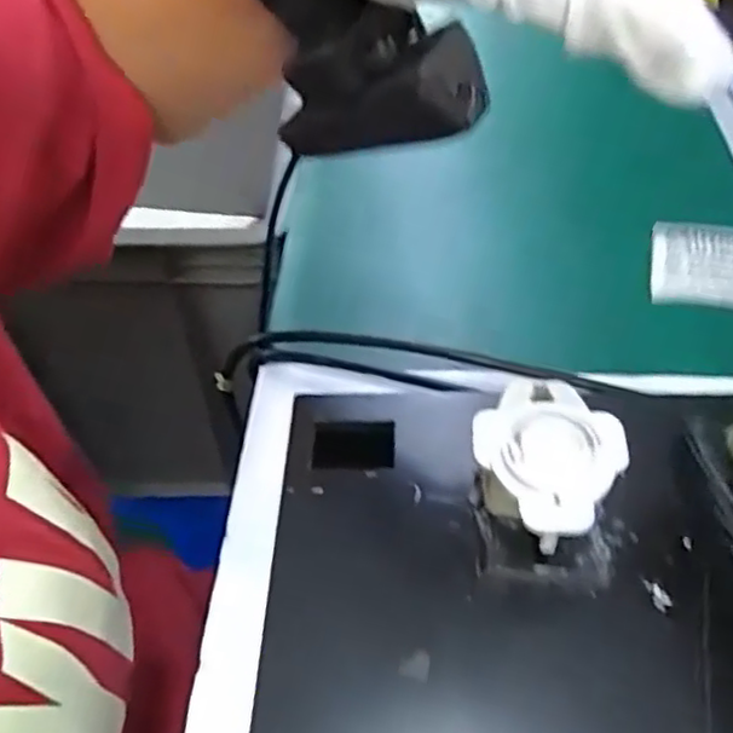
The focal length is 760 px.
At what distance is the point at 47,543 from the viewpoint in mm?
253

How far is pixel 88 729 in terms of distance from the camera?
24.1 cm

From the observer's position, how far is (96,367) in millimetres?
622

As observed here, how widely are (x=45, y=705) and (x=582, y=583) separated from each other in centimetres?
16.3

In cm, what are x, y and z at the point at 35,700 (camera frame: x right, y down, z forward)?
(-9.1, 9.3, 22.2)

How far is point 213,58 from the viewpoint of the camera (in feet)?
0.93

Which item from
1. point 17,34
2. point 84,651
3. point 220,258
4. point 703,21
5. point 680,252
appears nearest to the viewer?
point 703,21

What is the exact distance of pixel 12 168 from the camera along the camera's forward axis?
0.30 metres

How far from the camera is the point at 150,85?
0.31 metres

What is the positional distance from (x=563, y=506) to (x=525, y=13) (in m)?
0.13

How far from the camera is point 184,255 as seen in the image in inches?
18.87

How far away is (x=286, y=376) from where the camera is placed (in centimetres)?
38.6

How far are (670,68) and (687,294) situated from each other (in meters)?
0.06

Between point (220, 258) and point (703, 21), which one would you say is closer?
point (703, 21)

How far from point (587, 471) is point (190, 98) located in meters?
0.21

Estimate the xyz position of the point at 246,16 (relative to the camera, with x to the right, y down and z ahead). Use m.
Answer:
(-0.039, -0.118, 0.263)

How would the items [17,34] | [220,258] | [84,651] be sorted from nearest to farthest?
[84,651]
[17,34]
[220,258]

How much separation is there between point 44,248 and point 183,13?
0.12 meters

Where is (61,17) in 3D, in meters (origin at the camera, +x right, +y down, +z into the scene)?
(-0.109, -0.126, 0.290)

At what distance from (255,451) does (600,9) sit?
28.3 cm

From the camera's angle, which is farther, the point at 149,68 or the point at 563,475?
the point at 149,68

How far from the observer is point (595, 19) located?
0.531 ft

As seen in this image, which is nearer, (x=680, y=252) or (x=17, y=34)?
(x=680, y=252)
